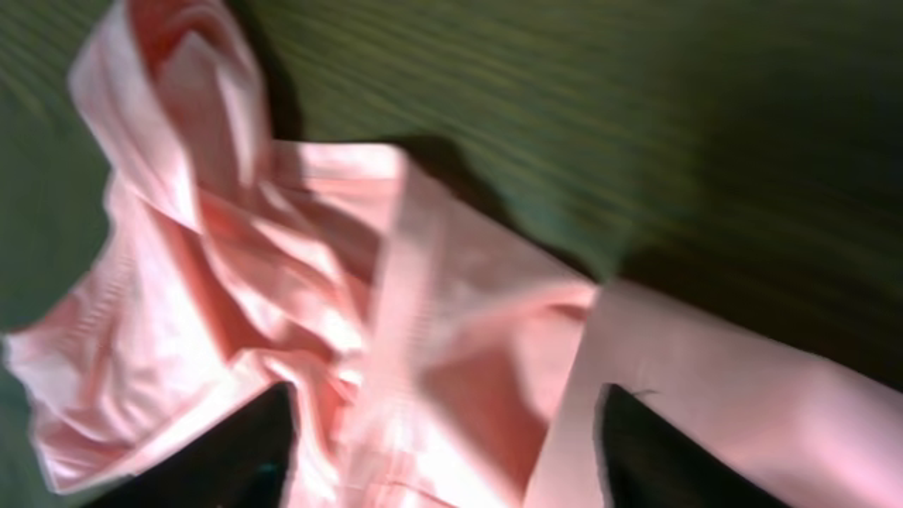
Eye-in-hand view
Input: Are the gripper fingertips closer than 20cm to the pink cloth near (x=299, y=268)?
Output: Yep
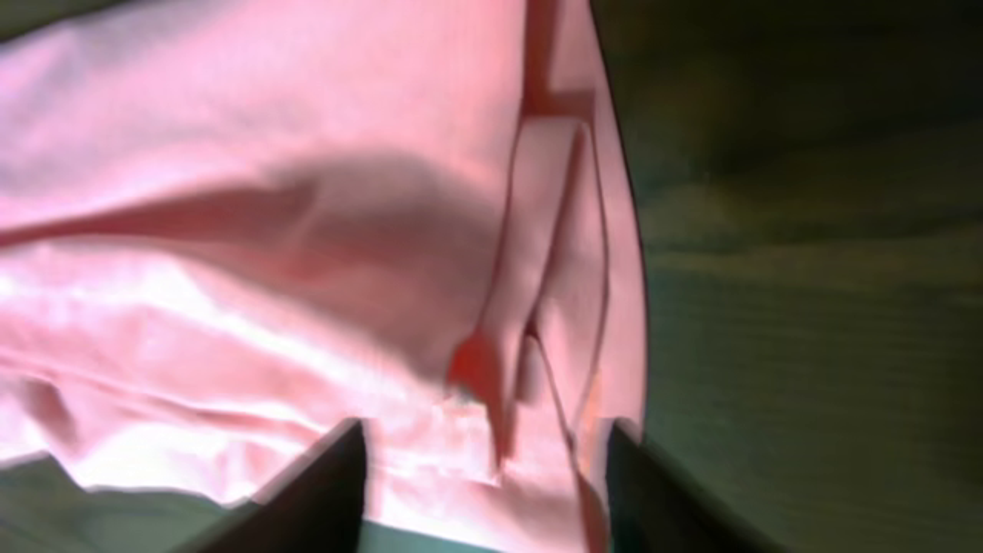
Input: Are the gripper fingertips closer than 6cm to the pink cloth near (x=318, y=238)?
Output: Nope
